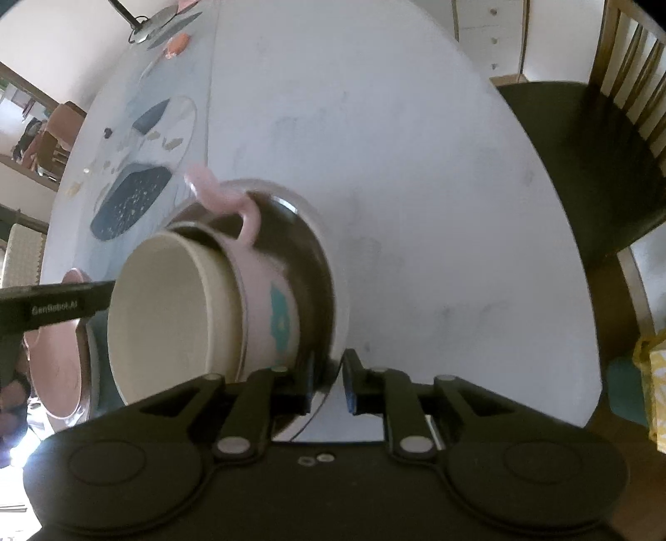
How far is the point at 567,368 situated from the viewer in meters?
0.154

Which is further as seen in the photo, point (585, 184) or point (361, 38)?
point (585, 184)

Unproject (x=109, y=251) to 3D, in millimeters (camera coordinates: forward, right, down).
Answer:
(338, -289, -43)

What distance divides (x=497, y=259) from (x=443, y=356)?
0.246ft

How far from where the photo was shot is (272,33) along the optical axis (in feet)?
1.138

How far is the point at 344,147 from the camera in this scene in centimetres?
25.0

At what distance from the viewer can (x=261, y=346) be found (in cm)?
12.4

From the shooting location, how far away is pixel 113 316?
5.88 inches

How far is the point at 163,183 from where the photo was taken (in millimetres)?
326

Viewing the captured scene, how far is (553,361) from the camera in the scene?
16.0cm

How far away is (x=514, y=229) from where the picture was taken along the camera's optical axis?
0.188 meters

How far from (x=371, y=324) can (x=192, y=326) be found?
115 millimetres

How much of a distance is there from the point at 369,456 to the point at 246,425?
0.092 feet

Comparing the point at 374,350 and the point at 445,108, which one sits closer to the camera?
the point at 374,350

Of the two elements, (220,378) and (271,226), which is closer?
(220,378)

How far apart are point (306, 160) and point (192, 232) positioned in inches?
5.93

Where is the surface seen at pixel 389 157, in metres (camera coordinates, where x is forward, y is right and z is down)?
(0.233, 0.050, -0.102)

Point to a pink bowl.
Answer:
(266, 291)
